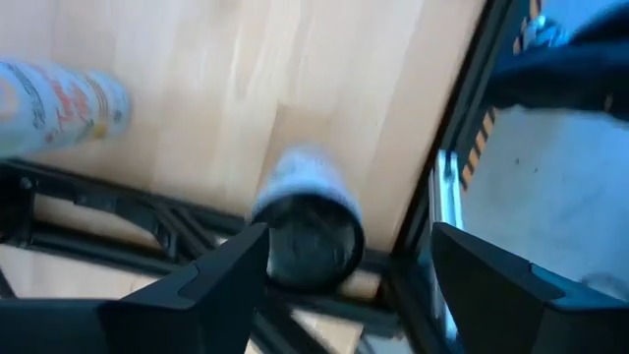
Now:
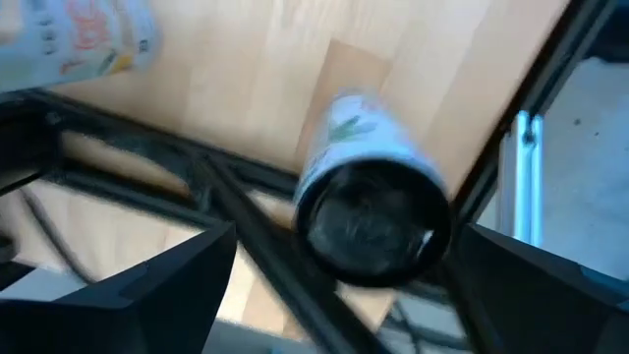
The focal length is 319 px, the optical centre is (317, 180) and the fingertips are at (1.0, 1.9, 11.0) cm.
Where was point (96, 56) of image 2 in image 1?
[75, 127]
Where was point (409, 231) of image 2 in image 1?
[335, 245]
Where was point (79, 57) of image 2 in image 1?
[62, 128]
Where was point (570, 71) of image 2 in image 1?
[477, 117]
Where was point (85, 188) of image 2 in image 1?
[52, 249]
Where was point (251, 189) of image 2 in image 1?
[213, 235]
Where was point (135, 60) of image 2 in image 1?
[109, 128]
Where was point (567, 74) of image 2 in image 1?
[472, 120]
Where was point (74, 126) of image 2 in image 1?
[47, 189]
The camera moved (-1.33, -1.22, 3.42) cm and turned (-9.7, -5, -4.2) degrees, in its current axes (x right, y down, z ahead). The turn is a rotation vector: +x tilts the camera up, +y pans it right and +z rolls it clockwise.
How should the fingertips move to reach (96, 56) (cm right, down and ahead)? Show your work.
Match in image 1: (75, 127)
Lens distortion: small, but the parallax is too slight for a reliable depth
Depth ≈ 17.4 cm
Right of the camera = (x - centre x) × depth / focal length = (96 - 317) × 17.4 / 319 = -12.1 cm
Down from the camera = (y - centre y) × depth / focal length = (56 - 180) × 17.4 / 319 = -6.8 cm
From the fingertips = (right, down, depth) - fingertips = (-12.1, -6.8, 17.4) - (1.0, 1.9, 11.0) = (-13.1, -8.7, 6.4) cm
If I closed now, would that point be between the fingertips? no
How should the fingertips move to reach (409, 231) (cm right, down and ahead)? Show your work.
Match in image 1: (335, 245)
Lens distortion: small
Without the rotation = (335, 245) rotated by (9.7, 5, 4.2) degrees = (360, 193)
Parallax in x = 360 - 409 = -49 px
Pixels from centre = 360 - 317 = 43 px
Depth = (focal length × move right - pixels from centre × move ahead) / parallax = (319 × (-1.33) - 43 × 3.42) / (-49) = (-424.27 - 147.06) / (-49) = -571.33 / (-49) = 11.7 cm
Right of the camera = (x - centre x) × depth / focal length = (409 - 317) × 11.7 / 319 = 3.4 cm
Down from the camera = (y - centre y) × depth / focal length = (231 - 180) × 11.7 / 319 = 1.9 cm
From the fingertips = (right, down, depth) - fingertips = (3.4, 1.9, 11.7) - (1.0, 1.9, 11.0) = (2.4, 0.0, 0.7) cm
If I closed now, would that point be between the fingertips? maybe
